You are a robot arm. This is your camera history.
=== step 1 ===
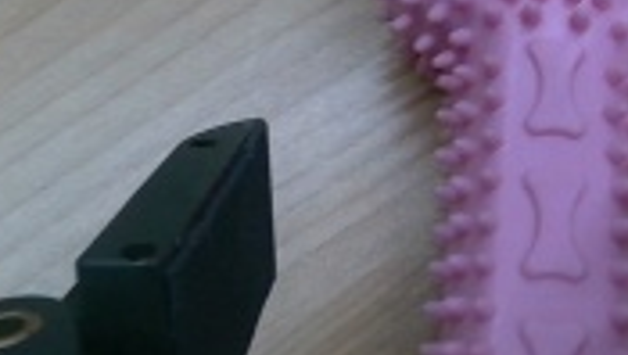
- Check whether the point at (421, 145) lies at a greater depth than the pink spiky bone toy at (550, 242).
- Yes.
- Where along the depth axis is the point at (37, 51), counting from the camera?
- 15.4 cm.
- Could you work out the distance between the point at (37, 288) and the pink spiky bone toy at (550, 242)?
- 8.7 cm.
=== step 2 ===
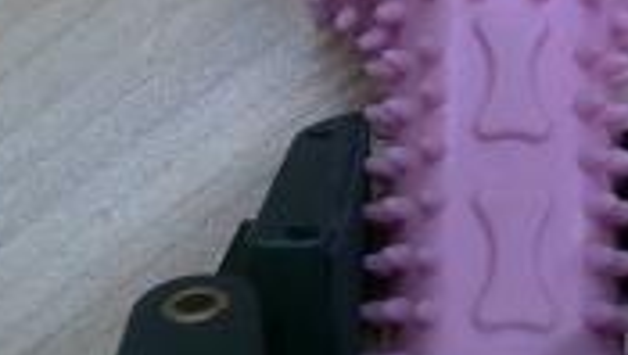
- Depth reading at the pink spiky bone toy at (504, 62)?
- 7.9 cm.
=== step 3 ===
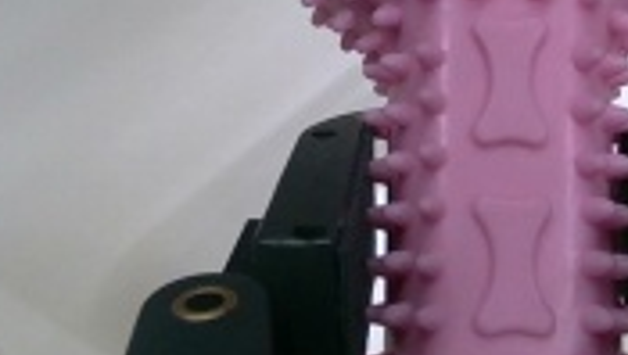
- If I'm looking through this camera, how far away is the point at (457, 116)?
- 7.7 cm.
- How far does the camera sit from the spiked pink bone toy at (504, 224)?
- 7.4 cm.
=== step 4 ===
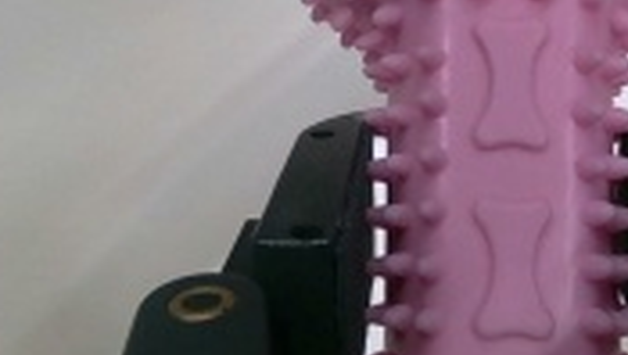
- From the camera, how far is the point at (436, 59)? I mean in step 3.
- 7.8 cm.
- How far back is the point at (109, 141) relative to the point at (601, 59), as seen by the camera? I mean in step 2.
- 4.3 cm.
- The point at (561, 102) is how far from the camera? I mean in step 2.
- 7.8 cm.
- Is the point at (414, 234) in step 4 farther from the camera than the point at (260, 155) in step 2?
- No.
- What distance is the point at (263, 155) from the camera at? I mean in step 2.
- 11.9 cm.
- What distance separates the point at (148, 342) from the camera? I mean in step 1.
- 7.3 cm.
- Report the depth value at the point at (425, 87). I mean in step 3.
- 7.8 cm.
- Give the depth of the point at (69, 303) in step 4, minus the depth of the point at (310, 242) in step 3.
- 17.1 cm.
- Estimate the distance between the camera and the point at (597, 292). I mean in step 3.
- 7.3 cm.
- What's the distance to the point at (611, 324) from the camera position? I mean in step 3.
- 7.2 cm.
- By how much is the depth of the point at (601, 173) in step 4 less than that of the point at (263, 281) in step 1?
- 2.4 cm.
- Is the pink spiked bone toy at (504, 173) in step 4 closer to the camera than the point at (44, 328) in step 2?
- Yes.
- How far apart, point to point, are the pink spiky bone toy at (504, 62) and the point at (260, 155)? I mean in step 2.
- 5.0 cm.
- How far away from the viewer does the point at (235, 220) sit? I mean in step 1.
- 9.0 cm.
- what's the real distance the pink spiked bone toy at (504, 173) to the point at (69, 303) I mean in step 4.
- 19.4 cm.
